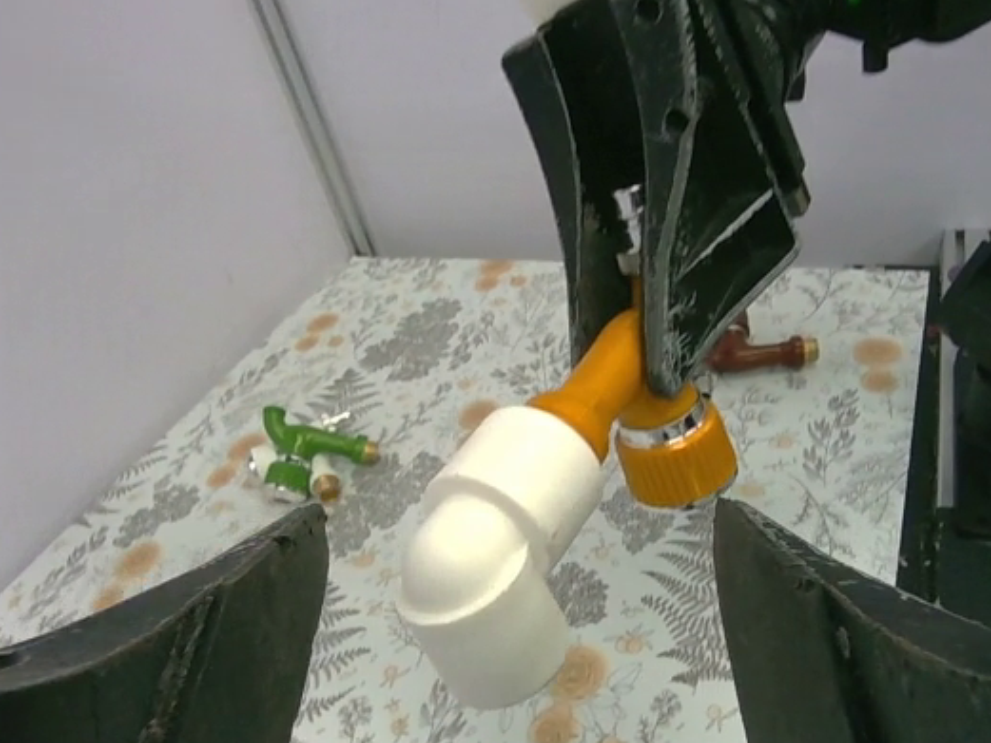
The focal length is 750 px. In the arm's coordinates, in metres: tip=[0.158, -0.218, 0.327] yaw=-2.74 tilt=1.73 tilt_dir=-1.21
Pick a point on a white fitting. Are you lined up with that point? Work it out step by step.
White fitting: at (516, 493)
Spot straight below the gripper: (546, 596)
Error right in the image ≈ -0.002 m
Error up in the image ≈ 0.017 m
Image right, in the arm's axes = (cos(yaw), sin(yaw)) = (cos(-2.74), sin(-2.74)) = (-0.920, -0.391)
Image up, in the arm's axes = (-sin(yaw), cos(yaw)) = (0.391, -0.920)
Move = error right · image right + error up · image up = -0.002 · (-0.920, -0.391) + 0.017 · (0.391, -0.920) = (0.008, -0.015) m
New position = tip + move = (0.158, -0.218) + (0.008, -0.015) = (0.166, -0.233) m
Distance to move = √(0.008² + (-0.015)²) = 0.017 m
Lined up (within 0.02 m)? 0.017 < 0.02, so yes
